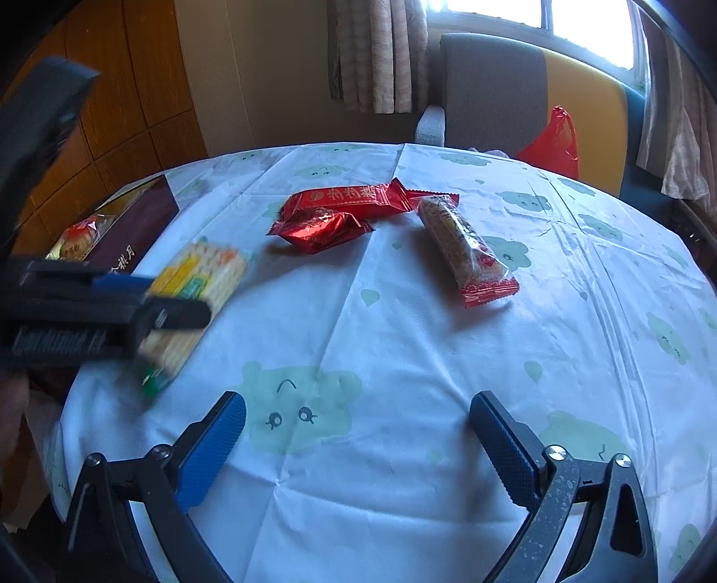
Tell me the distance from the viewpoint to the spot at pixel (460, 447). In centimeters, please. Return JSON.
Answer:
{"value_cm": 9.9}
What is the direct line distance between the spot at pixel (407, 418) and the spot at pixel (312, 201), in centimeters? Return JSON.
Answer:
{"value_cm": 18.8}
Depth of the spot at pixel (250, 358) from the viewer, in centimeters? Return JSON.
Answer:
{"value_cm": 13.7}
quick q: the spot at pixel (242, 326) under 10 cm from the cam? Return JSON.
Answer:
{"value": false}
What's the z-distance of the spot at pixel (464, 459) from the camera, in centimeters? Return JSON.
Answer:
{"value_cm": 9.5}
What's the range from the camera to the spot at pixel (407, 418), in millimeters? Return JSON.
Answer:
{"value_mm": 111}
